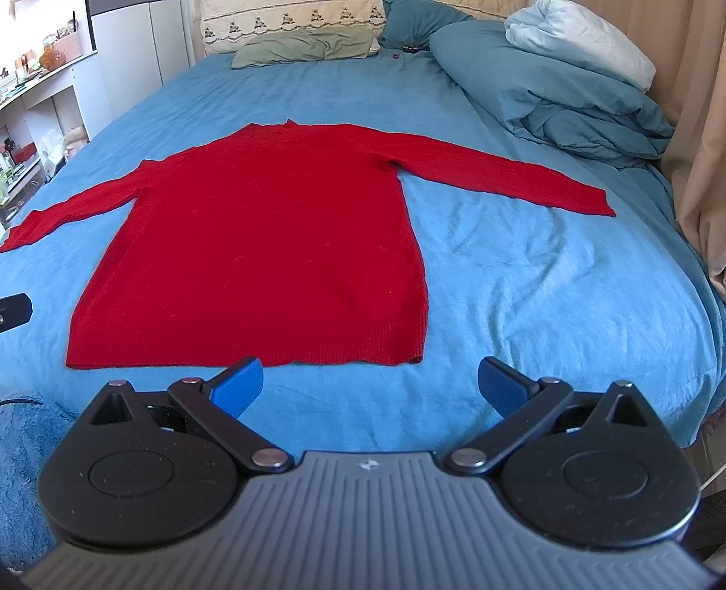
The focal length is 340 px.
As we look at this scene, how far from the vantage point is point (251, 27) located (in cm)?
127.0

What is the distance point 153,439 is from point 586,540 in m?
0.083

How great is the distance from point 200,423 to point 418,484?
0.052 metres

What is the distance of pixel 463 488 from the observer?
0.050m

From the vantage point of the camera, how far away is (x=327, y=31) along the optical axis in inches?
52.04

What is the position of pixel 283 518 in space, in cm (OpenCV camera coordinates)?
(-1.4, 3.6, 4.3)

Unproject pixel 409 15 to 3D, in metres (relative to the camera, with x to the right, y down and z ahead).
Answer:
(0.200, -1.359, 1.256)

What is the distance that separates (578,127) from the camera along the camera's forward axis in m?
0.604

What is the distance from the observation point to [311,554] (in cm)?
3.7

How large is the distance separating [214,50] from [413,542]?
79.26 inches

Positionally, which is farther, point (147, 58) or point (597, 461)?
point (147, 58)

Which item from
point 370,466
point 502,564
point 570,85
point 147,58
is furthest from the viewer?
point 147,58

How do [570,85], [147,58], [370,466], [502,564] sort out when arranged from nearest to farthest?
[502,564]
[370,466]
[570,85]
[147,58]

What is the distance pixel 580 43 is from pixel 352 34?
1.209 m

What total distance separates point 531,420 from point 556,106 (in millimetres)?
801

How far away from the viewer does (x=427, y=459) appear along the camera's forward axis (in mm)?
59

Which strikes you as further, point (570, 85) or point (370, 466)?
point (570, 85)

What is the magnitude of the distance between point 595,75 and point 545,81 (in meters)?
0.138

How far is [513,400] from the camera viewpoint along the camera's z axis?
0.098m

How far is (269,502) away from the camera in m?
0.046

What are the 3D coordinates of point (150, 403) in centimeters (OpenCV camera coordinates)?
(-6.2, 3.2, 7.7)

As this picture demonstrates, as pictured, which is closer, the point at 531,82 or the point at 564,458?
the point at 564,458

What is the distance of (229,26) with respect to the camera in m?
1.245
